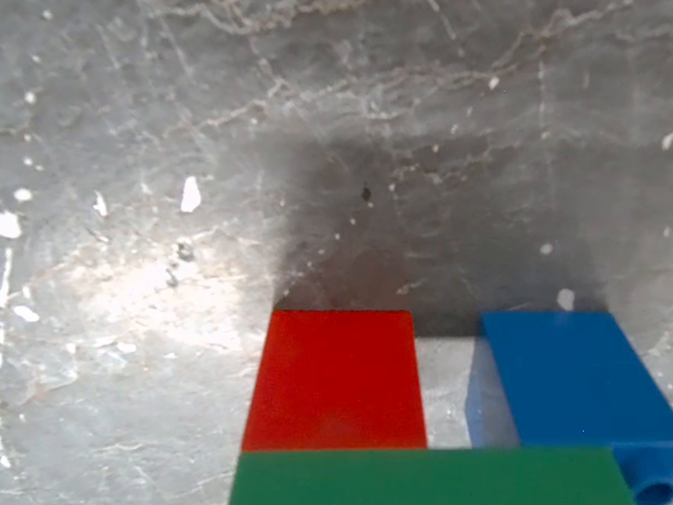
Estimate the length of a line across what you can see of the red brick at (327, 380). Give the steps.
Real span ≈ 3.2 cm
Endpoints: (255, 381), (420, 379)
Apparent span = √((420 - 255)² + (381 - 379)²) = 165 px
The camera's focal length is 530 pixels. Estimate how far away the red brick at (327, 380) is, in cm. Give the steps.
Depth = focal length × real span / apparent span = 530 × 3.2 / 165 = 10.3 cm
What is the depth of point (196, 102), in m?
0.096
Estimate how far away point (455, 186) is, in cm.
10.8
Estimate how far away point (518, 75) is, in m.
0.098
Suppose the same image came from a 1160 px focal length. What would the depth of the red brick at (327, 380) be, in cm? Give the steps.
Depth = focal length × real span / apparent span = 1160 × 3.2 / 165 = 22.5 cm
